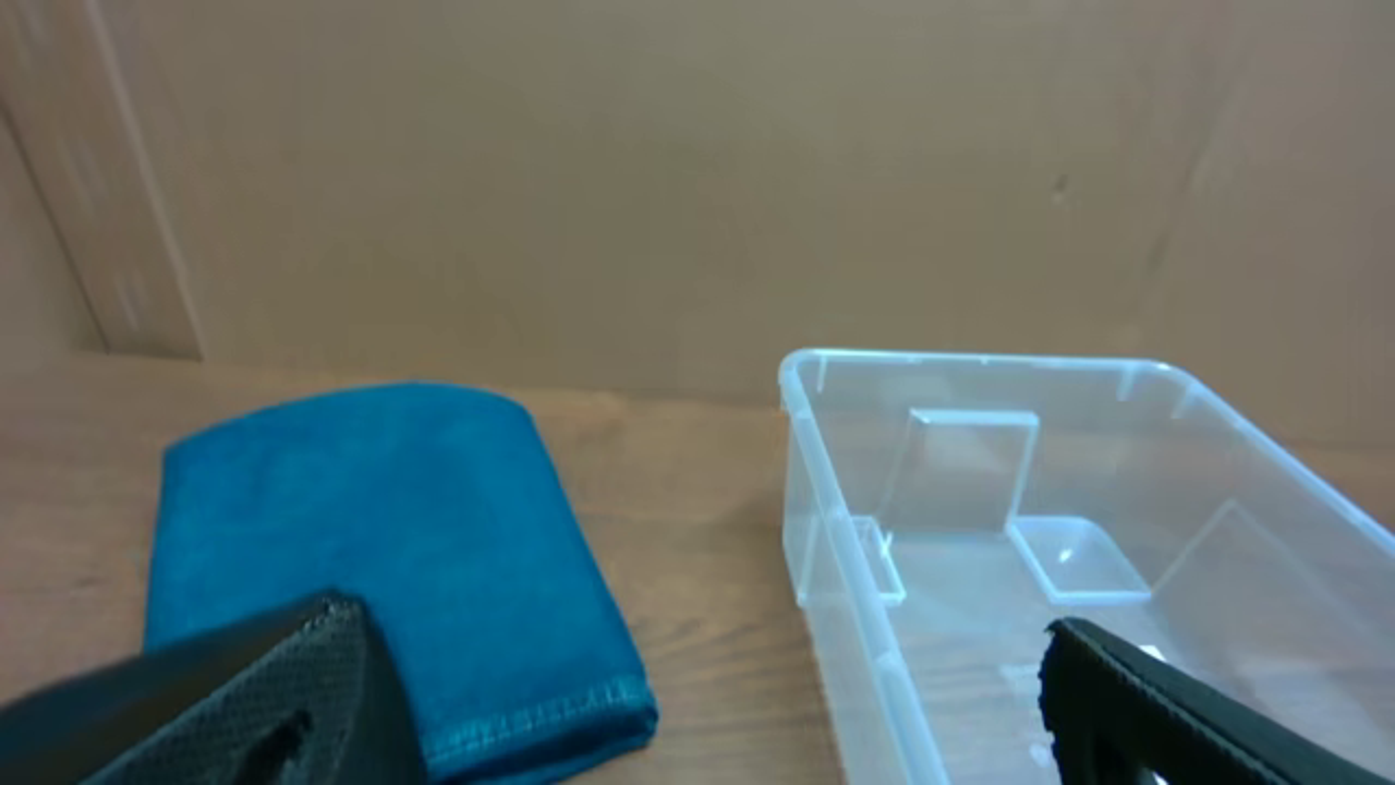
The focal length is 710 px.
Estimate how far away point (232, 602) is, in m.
0.361
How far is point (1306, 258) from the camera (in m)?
0.582
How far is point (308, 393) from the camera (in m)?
0.612
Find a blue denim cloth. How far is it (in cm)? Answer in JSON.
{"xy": [375, 491], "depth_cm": 42.9}
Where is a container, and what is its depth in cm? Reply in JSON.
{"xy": [1025, 491], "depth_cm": 50.4}
